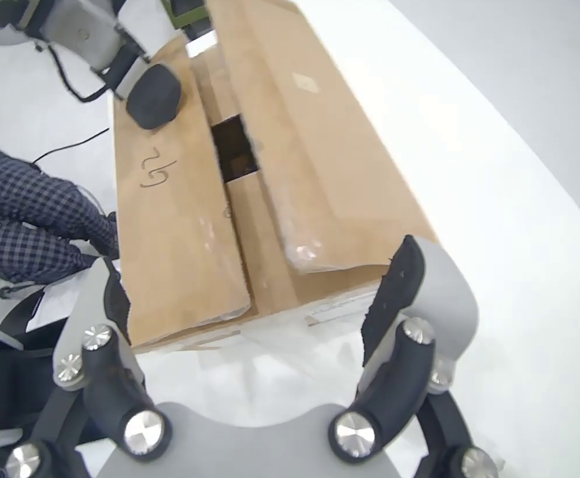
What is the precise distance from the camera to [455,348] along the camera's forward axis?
0.08 metres

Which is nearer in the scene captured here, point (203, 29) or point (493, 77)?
point (493, 77)

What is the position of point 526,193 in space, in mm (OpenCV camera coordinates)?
(284, -55, 344)

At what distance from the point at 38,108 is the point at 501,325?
2.35 metres

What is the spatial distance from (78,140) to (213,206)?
5.445 feet

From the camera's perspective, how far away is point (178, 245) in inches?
8.50

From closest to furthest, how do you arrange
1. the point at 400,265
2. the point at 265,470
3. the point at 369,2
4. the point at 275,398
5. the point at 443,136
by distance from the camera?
the point at 265,470, the point at 400,265, the point at 275,398, the point at 443,136, the point at 369,2

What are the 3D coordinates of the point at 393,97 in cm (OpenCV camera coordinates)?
(15.2, -21.0, 42.2)

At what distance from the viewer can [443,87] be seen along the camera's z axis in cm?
41.2

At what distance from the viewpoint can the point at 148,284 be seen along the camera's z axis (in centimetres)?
21.2

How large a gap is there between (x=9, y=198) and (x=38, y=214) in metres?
0.08

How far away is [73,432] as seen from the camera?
0.06m

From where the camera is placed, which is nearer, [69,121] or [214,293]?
[214,293]

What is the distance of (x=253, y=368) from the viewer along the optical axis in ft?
1.09

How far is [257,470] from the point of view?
0.05 metres

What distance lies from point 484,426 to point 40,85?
2563 millimetres

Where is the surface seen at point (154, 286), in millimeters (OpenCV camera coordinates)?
(-109, 38, 210)

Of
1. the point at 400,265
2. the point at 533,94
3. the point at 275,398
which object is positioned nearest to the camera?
the point at 400,265

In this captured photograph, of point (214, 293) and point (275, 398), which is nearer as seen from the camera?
point (214, 293)

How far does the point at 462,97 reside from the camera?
15.79 inches

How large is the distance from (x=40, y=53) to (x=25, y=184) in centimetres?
195.1

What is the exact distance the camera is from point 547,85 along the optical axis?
3.753 feet

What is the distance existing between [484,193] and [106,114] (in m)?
1.75
